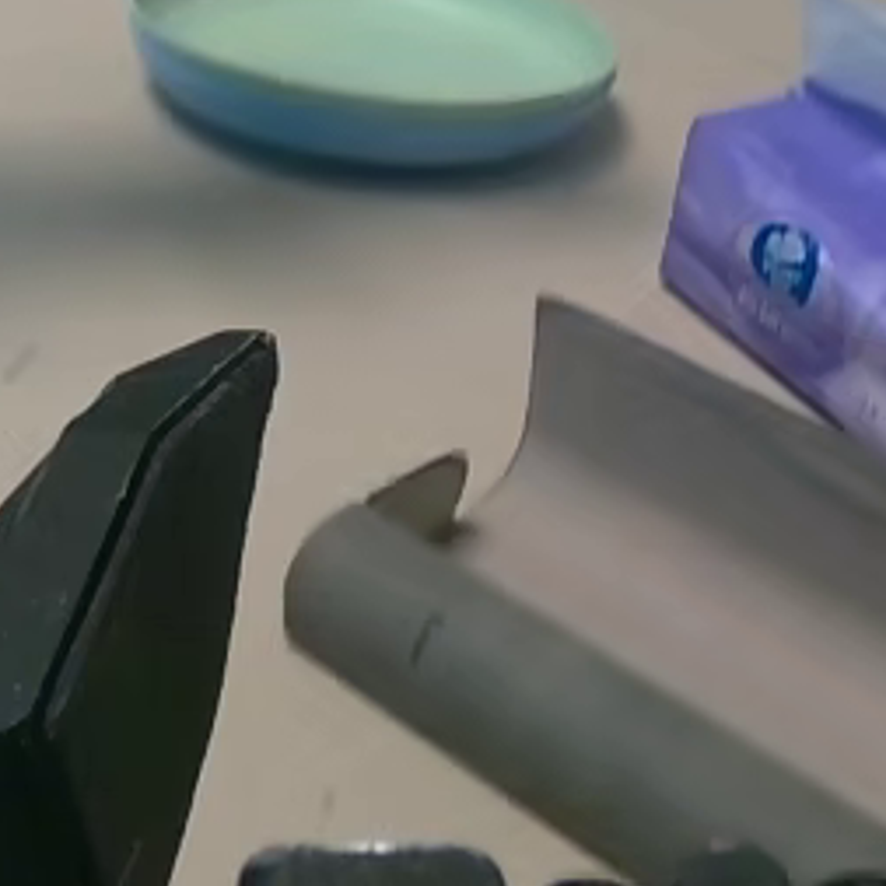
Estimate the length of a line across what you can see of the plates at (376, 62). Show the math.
True size ≈ 17.2 cm
Edge pixels: (134, 38), (611, 86)
Size in pixels = √((611 - 134)² + (86 - 38)²) = 479 px
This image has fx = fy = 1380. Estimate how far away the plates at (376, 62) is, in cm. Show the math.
Depth = focal length · true size / size in pixels = 1380 · 17.2 / 479 = 49.6 cm
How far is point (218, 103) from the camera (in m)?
0.48
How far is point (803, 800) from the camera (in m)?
0.23
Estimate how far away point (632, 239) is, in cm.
46.6
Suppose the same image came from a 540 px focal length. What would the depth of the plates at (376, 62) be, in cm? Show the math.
Depth = focal length · true size / size in pixels = 540 · 17.2 / 479 = 19.4 cm
